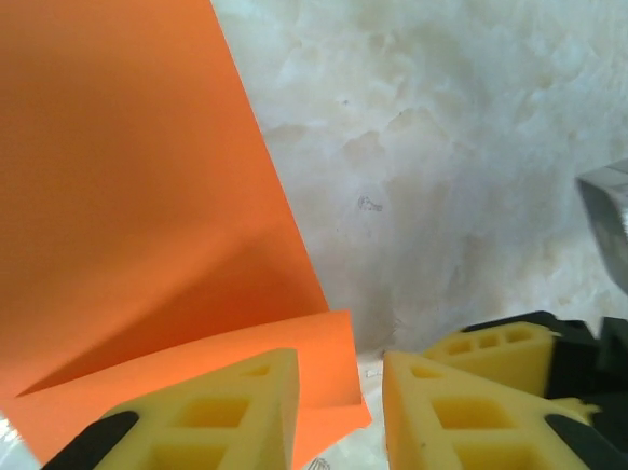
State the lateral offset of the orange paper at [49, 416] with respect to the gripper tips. It comes to 8.1cm left.
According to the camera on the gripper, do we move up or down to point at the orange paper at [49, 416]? Go down to aim at the orange paper at [49, 416].
